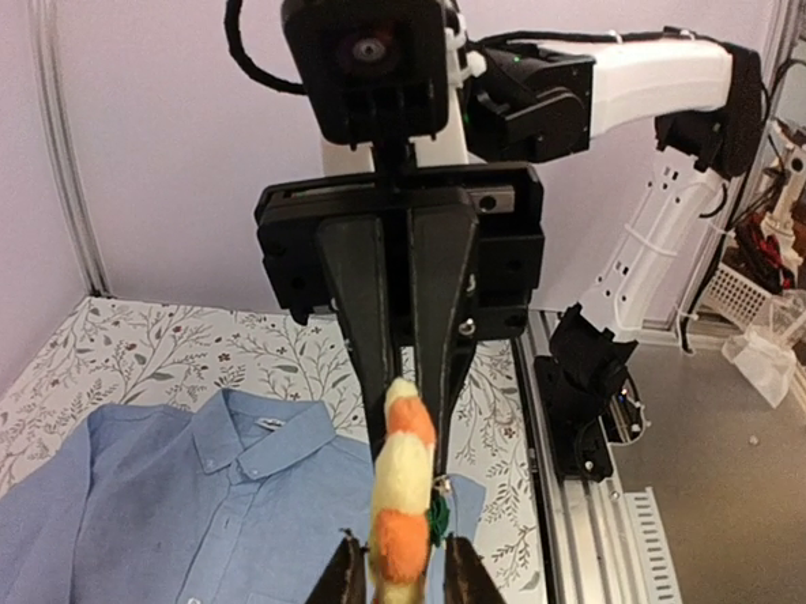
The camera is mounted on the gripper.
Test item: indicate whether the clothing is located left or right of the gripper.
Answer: left
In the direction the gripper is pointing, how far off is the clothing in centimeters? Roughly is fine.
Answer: 19 centimeters
